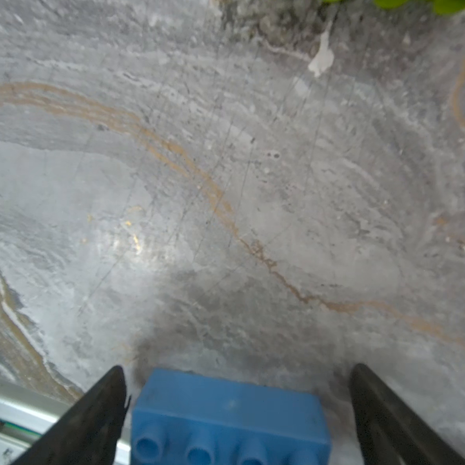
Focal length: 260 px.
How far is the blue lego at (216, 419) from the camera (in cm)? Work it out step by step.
Real size ≈ 6.3 cm
Edge pixels: (131, 419), (324, 419)
Apparent size = 324 − 131 = 193 px
Depth = focal length × real size / apparent size = 260 × 6.3 / 193 = 8.5 cm
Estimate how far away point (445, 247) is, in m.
0.09
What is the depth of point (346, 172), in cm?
8.5
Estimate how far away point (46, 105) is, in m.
0.09
